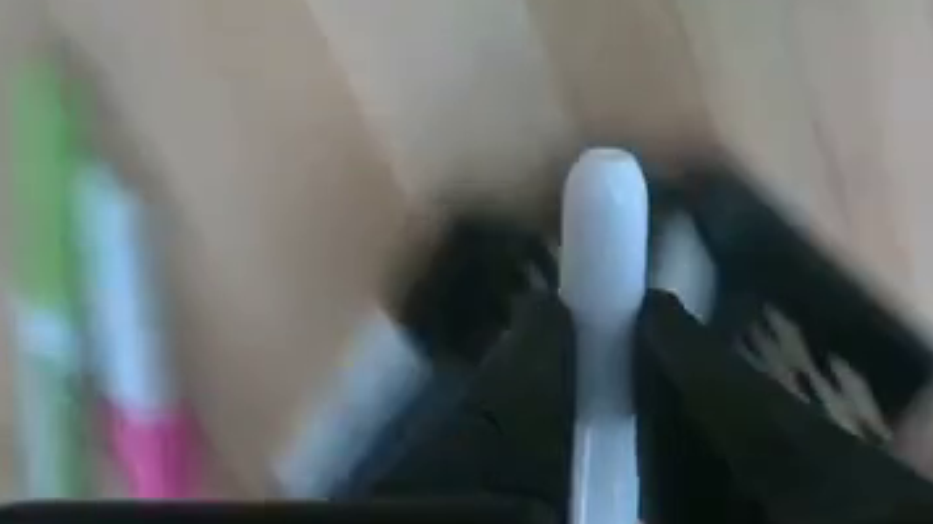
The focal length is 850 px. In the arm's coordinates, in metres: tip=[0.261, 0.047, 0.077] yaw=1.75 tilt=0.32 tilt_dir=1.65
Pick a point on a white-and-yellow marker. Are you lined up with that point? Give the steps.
White-and-yellow marker: at (601, 237)
Where the gripper would land: (437, 106)
Gap right in the picture ≈ -0.003 m
Gap up in the picture ≈ 0.016 m (measured in the arm's xy plane; from this camera angle, the point appears below the landing spot)
Picture right, in the arm's axes = (cos(yaw), sin(yaw)) = (cos(1.75), sin(1.75)) = (-0.178, 0.984)
Picture up, in the arm's axes = (-sin(yaw), cos(yaw)) = (-0.984, -0.178)
Move = gap right × picture right + gap up × picture up = -0.003 × (-0.178, 0.984) + 0.016 × (-0.984, -0.178) = (-0.015, -0.006) m
Target = tip + move = (0.261, 0.047) + (-0.015, -0.006) = (0.246, 0.041) m
Length of the move = √((-0.015)² + (-0.006)²) = 0.016 m
Lined up (within 0.02 m)? 0.016 < 0.02, so yes
